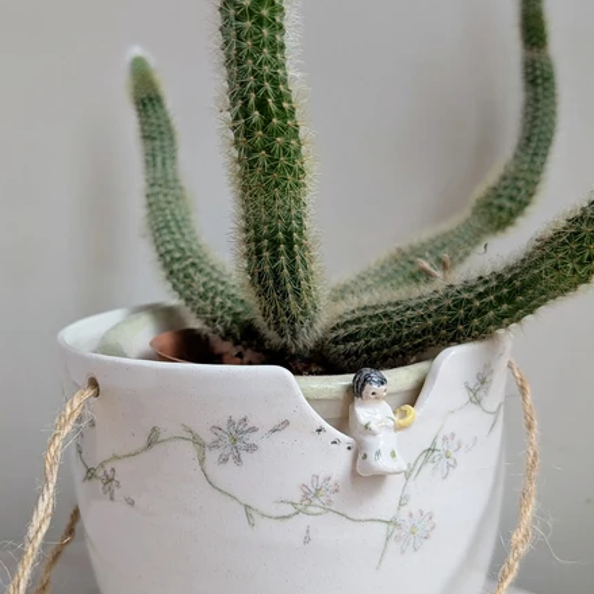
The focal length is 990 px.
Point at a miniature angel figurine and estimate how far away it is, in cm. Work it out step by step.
Position in the image: (375, 425)
Edge pixels: (368, 370), (383, 475)
Apparent size = √((383 − 368)² + (475 − 370)²) = 106 px
Real size ≈ 3.0 cm
Depth = focal length × real size / apparent size = 990 × 3.0 / 106 = 28.0 cm
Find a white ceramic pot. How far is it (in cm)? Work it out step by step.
Position in the image: (282, 522)
Edge pixels: (75, 458), (481, 583)
Apparent size = √((481 − 75)² + (583 − 458)²) = 425 px
Real size ≈ 12.3 cm
Depth = focal length × real size / apparent size = 990 × 12.3 / 425 = 28.7 cm
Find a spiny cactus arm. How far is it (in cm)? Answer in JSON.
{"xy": [259, 23], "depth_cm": 27.5}
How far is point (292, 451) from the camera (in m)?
0.276
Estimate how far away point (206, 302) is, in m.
0.344
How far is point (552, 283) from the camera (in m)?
0.280
